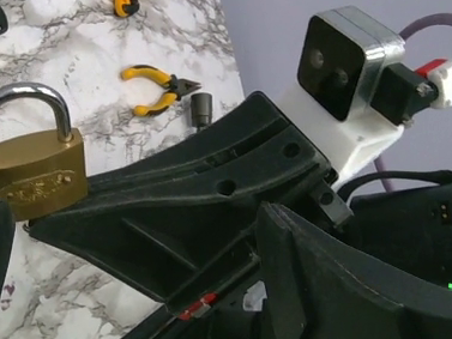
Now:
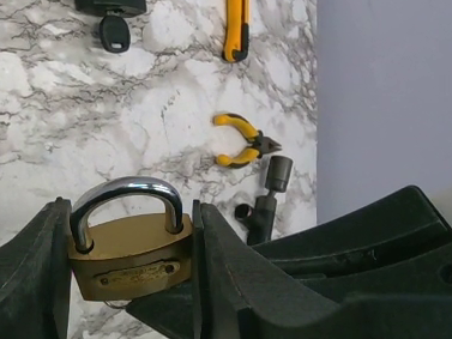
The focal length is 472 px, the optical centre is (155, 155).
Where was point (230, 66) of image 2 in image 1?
[126, 21]
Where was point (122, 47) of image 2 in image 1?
[2, 28]
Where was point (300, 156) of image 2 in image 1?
[223, 89]
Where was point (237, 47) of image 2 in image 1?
[127, 1]
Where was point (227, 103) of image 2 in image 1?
[132, 57]
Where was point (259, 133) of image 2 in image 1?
[172, 77]
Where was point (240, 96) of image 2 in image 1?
[144, 47]
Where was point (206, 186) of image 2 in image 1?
[131, 138]
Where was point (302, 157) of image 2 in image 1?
[227, 89]
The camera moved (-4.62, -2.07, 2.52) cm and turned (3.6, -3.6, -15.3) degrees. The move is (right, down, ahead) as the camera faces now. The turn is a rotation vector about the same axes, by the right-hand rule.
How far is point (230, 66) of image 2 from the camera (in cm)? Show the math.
Same point in image 1: (126, 21)
Lens distortion: small
With the camera's turn undone = (126, 21) rotated by (-3.6, 3.6, 15.3) degrees = (187, 53)
Disparity in x = 187 - 230 = -43 px
Pixels from centre = 187 - 155 = 32 px
Depth = (focal length × move right - pixels from centre × move ahead) / disparity = (472 × (-4.62) - 32 × 2.52) / (-43) = (-2180.64 - 80.64) / (-43) = -2261.28 / (-43) = 52.6 cm
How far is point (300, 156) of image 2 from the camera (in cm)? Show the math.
Same point in image 1: (223, 89)
Lens distortion: small
With the camera's turn undone = (223, 89) rotated by (-3.6, 3.6, 15.3) degrees = (264, 142)
Disparity in x = 264 - 300 = -36 px
Pixels from centre = 264 - 155 = 109 px
Depth = (focal length × move right - pixels from centre × move ahead) / disparity = (472 × (-4.62) - 109 × 2.52) / (-36) = (-2180.64 - 274.68) / (-36) = -2455.32 / (-36) = 68.2 cm
